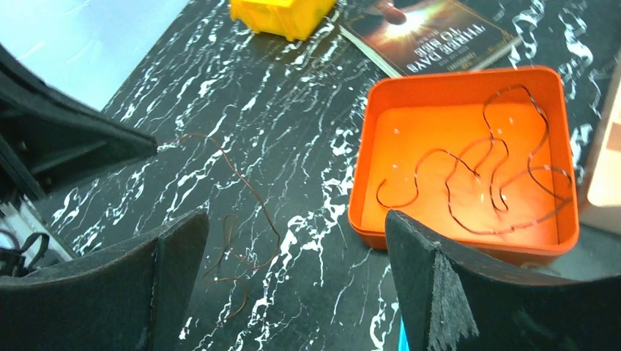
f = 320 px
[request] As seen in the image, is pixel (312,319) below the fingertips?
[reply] Yes.
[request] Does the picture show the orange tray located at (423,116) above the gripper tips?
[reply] Yes.
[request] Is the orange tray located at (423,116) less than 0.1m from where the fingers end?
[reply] No.
